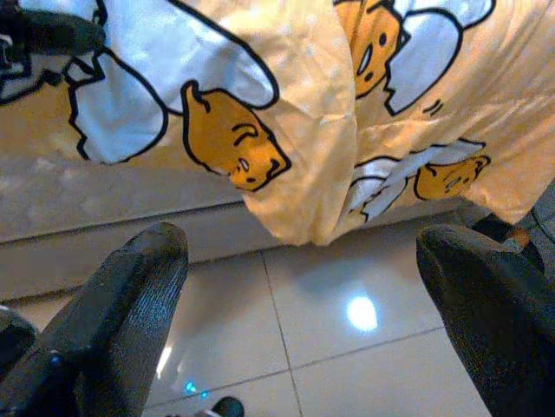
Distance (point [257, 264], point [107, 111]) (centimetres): 55
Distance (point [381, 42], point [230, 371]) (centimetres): 65
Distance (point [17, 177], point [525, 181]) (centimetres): 71
